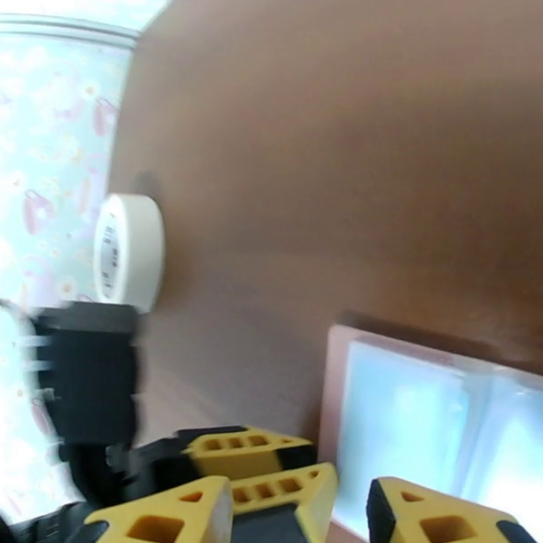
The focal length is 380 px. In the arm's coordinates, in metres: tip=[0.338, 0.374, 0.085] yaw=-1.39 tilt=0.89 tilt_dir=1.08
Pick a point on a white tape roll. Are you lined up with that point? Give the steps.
White tape roll: pixel (131, 233)
Going straight down, the gripper lands at: (440, 420)
Offset right in the picture ≈ -0.247 m
Offset up in the picture ≈ 0.107 m
Picture right, in the arm's axes = (cos(yaw), sin(yaw)) = (cos(-1.39), sin(-1.39)) = (0.180, -0.984)
Picture up, in the arm's axes = (-sin(yaw), cos(yaw)) = (0.984, 0.180)
Move = offset right × picture right + offset up × picture up = -0.247 × (0.180, -0.984) + 0.107 × (0.984, 0.180) = (0.061, 0.262) m
Target = tip + move = (0.338, 0.374) + (0.061, 0.262) = (0.399, 0.636) m
Length of the move = √(0.061² + 0.262²) = 0.269 m
Lined up (within 0.02 m)? 0.269 ≥ 0.02, so no
